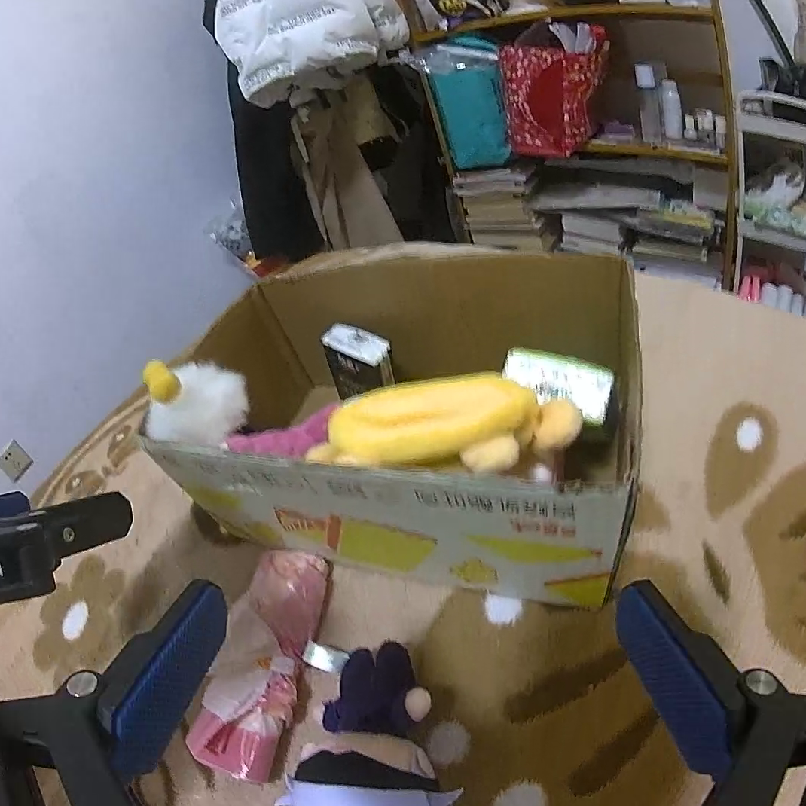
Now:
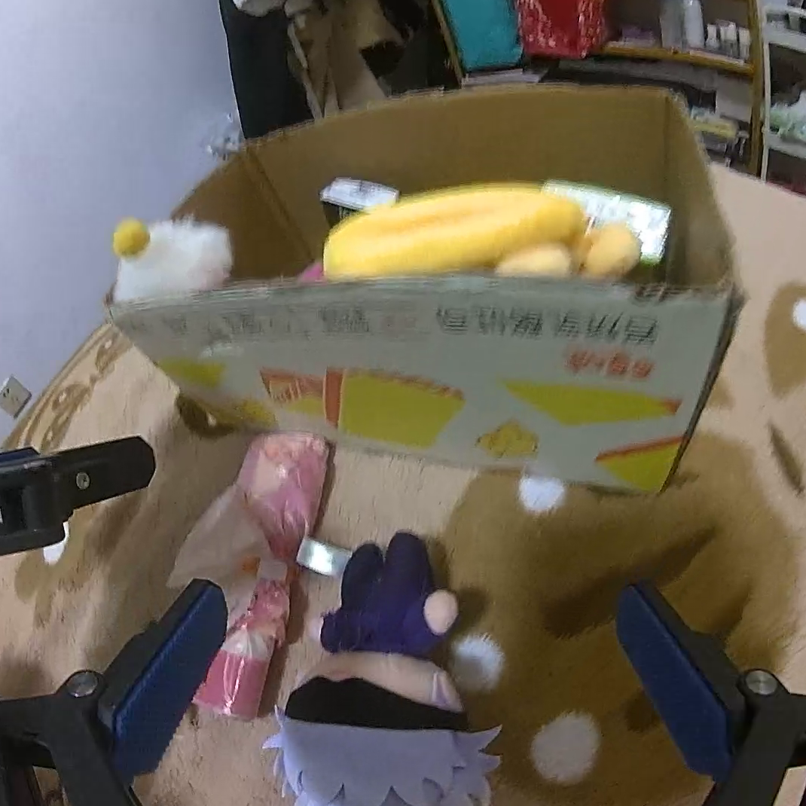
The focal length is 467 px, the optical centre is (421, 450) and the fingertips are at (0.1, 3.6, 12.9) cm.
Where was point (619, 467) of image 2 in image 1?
[564, 589]
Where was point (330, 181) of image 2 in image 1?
[330, 327]
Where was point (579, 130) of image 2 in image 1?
[545, 292]
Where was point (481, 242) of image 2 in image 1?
[449, 437]
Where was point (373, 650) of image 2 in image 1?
[366, 730]
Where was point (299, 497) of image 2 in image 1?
[304, 608]
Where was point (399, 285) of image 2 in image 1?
[388, 475]
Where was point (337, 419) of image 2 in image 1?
[336, 546]
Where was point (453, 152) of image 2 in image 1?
[436, 307]
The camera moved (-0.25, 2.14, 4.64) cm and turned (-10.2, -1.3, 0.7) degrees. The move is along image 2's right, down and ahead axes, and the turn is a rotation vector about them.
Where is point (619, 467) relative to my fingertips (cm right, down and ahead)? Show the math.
Match in image 1: (564, 589)
Lens distortion: small
Without the rotation = (564, 589) rotated by (10.2, 1.3, -0.7) degrees = (572, 501)
Parallax in x = 572 - 619 = -47 px
Pixels from centre = 572 - 421 = 151 px
Depth = (focal length · move right - pixels from centre · move ahead) / parallax = (467 · (-0.25) - 151 · 4.64) / (-47) = (-116.75 - 700.64) / (-47) = -817.39 / (-47) = 17.4 cm
Right of the camera ≈ 7.9 cm
Down from the camera ≈ 0.7 cm
From the fingertips = (right, down, depth) - fingertips = (7.9, 0.7, 17.4) - (0.1, 3.6, 12.9) = (7.8, -2.9, 4.5) cm
Between the fingers? no
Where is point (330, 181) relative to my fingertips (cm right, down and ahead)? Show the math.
Match in image 1: (330, 327)
Lens distortion: too large to triangulate
Estimated depth ≈ 24.2 cm
Right of the camera ≈ -5.4 cm
Down from the camera ≈ -16.1 cm
From the fingertips = (right, down, depth) - fingertips = (-5.4, -16.1, 24.2) - (0.1, 3.6, 12.9) = (-5.5, -19.7, 11.3) cm
Between the fingers? no
